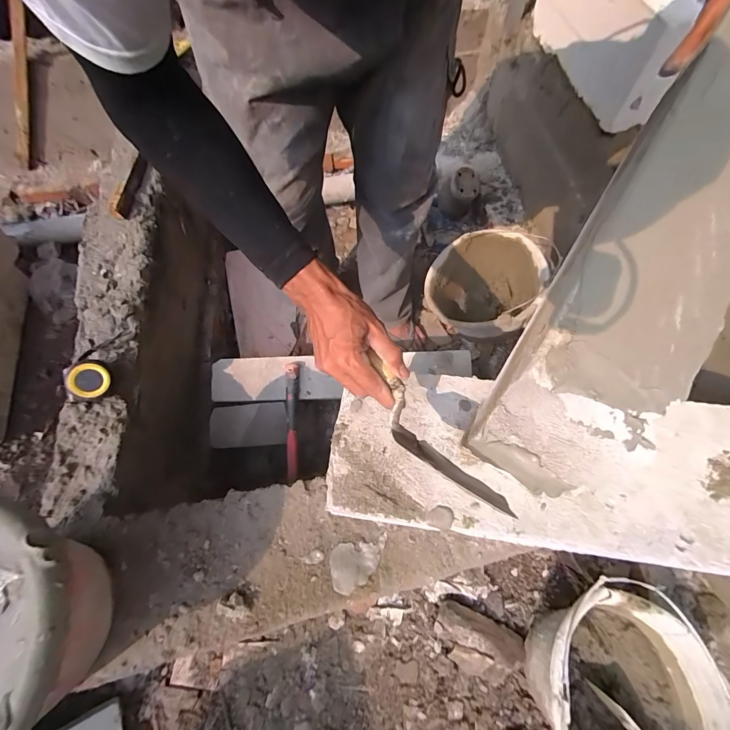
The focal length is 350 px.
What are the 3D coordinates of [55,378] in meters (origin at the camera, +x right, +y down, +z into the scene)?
(-0.803, 0.034, 0.908)

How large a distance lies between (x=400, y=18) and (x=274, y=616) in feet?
2.500

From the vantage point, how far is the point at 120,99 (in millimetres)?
301

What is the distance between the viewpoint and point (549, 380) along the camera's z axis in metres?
0.256

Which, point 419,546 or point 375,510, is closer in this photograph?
point 375,510

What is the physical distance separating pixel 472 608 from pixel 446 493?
17.79 inches

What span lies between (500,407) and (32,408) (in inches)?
42.07

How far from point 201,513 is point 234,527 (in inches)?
2.06

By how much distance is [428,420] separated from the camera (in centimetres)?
45.4

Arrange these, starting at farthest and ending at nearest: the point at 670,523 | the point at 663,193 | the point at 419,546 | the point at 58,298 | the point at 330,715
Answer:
1. the point at 58,298
2. the point at 330,715
3. the point at 419,546
4. the point at 670,523
5. the point at 663,193

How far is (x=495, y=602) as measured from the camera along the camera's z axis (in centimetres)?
71.3

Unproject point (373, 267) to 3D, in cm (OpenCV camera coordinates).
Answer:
(2.1, -23.6, 84.7)

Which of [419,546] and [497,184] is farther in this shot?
[497,184]

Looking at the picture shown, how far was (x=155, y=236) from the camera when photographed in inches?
30.00

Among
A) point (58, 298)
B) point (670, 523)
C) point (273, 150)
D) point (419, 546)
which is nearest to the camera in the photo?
point (670, 523)

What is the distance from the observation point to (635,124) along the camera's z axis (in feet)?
2.360

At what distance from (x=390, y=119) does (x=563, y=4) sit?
0.670 meters

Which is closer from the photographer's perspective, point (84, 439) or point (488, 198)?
point (84, 439)

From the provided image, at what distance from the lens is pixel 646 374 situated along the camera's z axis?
9.77 inches

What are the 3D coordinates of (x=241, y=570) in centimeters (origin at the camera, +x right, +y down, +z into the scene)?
(-16.5, 27.4, 46.6)

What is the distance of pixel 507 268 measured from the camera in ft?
3.118

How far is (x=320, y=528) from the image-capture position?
0.490 meters

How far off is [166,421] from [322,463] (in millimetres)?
381
